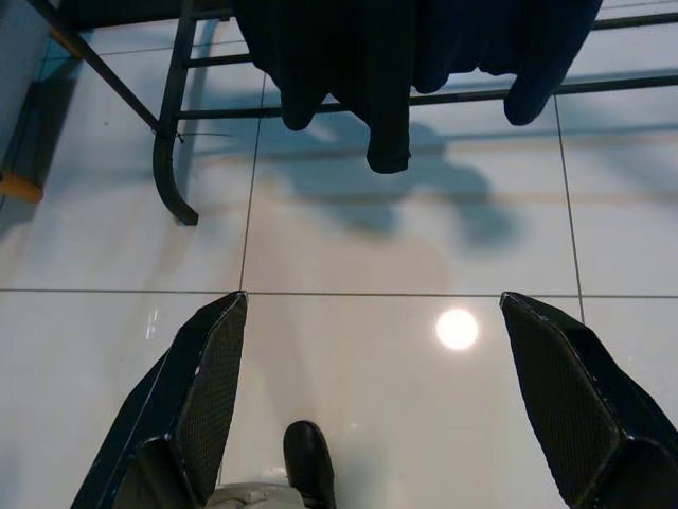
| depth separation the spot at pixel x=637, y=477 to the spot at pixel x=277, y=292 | 712 mm |
